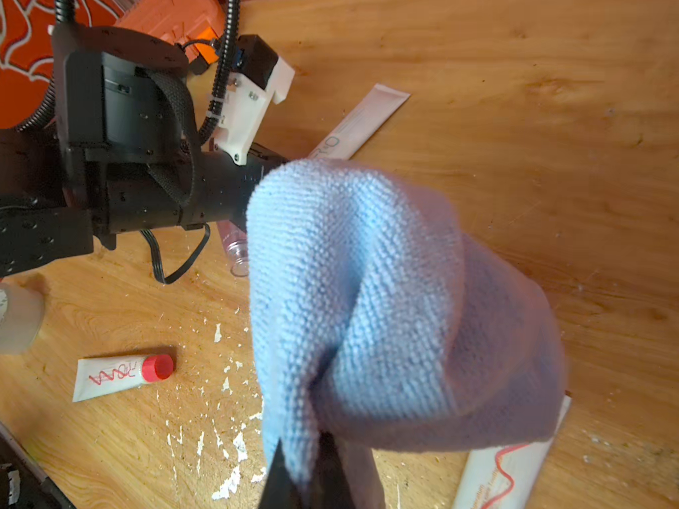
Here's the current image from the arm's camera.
Depth check: which is nearer the camera, the light blue cloth @ (388, 295) or the orange cap @ (158, 368)? Answer: light blue cloth
Is the spot at pixel (492, 60) less than 700 millimetres out from the lens? Yes or no? Answer: Yes
Is the spot at pixel (640, 273) further away from the camera than the spot at pixel (312, 303)? Yes or no? Answer: Yes
